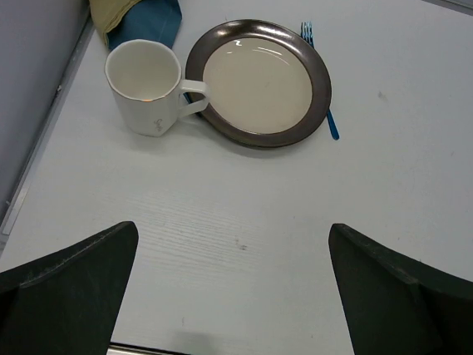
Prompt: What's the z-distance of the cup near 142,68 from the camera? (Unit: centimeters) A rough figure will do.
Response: 38 centimeters

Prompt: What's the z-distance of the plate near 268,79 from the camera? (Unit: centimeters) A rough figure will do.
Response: 52 centimeters

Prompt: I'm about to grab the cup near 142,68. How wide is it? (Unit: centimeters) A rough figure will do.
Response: 8 centimeters

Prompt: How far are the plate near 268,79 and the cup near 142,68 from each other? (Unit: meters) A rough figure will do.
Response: 0.21 meters

